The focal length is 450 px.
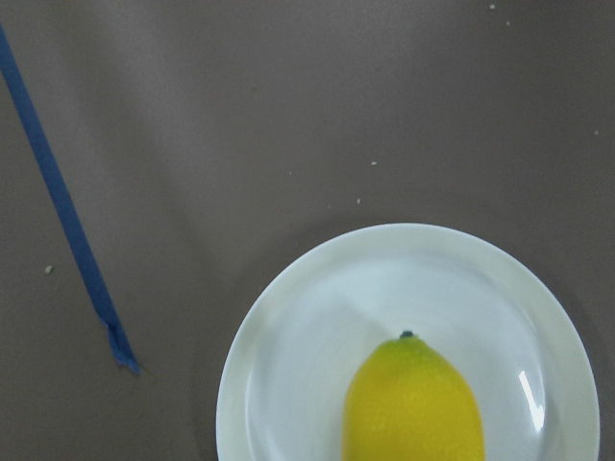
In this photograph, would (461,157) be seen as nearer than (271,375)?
No

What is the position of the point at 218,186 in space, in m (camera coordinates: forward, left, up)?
(0.236, 0.047, 0.024)

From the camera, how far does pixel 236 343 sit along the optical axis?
215 millimetres

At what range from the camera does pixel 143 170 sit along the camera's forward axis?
23.7 cm

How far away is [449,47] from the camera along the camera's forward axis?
0.245 meters

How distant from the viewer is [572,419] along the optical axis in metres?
0.213

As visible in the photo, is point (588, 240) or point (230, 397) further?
point (588, 240)

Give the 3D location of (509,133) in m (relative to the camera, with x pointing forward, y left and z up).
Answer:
(0.240, -0.109, 0.053)

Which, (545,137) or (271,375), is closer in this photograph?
(271,375)

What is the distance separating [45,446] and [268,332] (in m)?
0.127

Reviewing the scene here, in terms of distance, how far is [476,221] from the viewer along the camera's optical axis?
0.235m

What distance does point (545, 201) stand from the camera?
0.776 feet

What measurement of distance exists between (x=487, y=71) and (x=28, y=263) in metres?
0.266

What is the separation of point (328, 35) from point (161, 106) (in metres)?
0.099

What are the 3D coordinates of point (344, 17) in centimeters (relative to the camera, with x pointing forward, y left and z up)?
(24.7, -2.0, 11.9)

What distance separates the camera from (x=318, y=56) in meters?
0.244

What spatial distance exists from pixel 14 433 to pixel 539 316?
26.8 centimetres

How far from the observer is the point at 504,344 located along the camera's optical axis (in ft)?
0.725

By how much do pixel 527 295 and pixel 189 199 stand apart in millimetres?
178

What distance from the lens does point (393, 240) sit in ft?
0.724

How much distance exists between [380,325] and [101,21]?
0.736 feet
